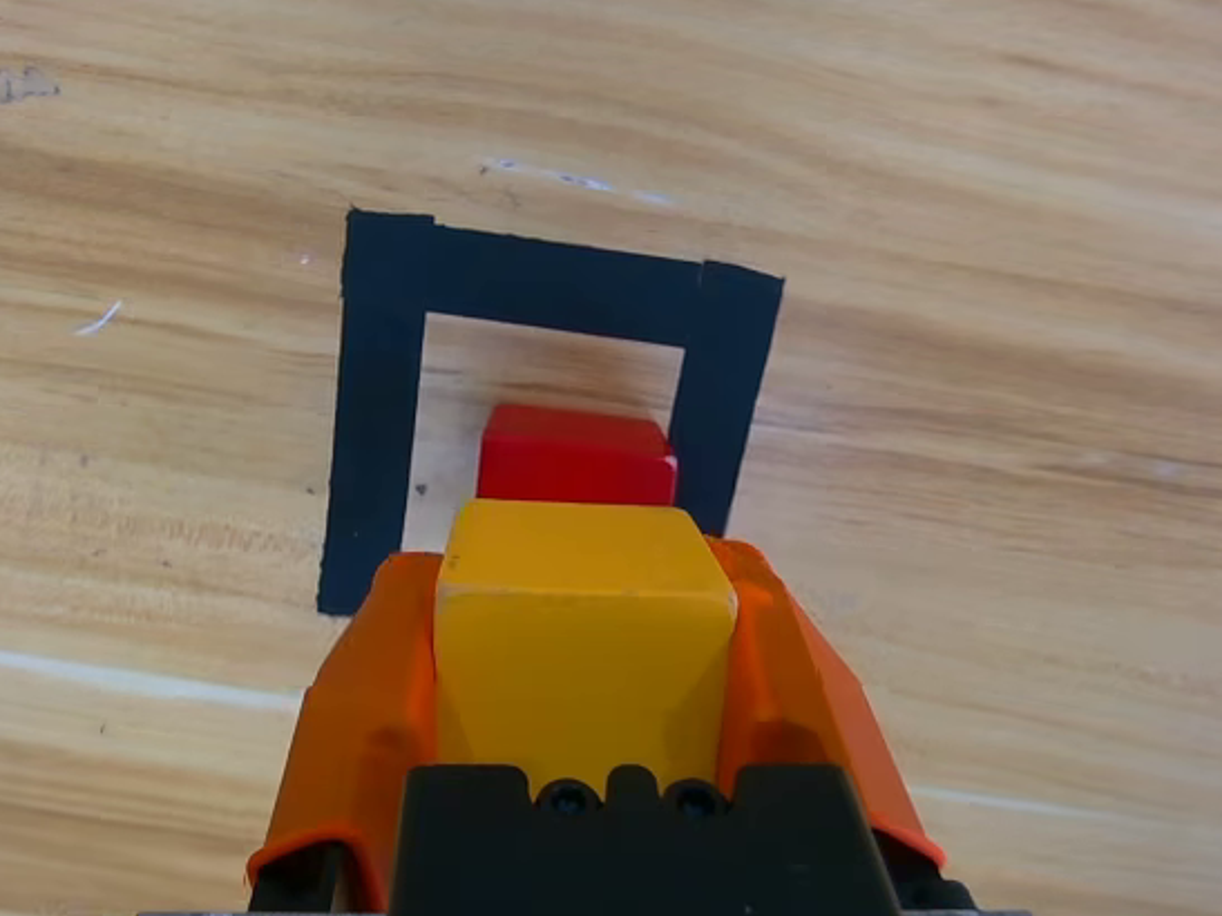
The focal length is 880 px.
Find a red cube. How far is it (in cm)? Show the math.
Location: (543, 452)
Edge pixels: (482, 451), (676, 458)
Span in pixels = √((676 - 482)² + (458 - 451)²) = 194 px
Physical span ≈ 3.9 cm
Distance from the camera = focal length · physical span / span in pixels = 880 · 3.9 / 194 = 17.7 cm
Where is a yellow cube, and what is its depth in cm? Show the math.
Location: (584, 619)
Edge pixels: (433, 643), (726, 654)
Span in pixels = √((726 - 433)² + (654 - 643)²) = 293 px
Physical span ≈ 3.8 cm
Distance from the camera = focal length · physical span / span in pixels = 880 · 3.8 / 293 = 11.4 cm
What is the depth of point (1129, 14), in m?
0.184
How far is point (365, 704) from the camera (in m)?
0.104
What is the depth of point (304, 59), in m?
0.192
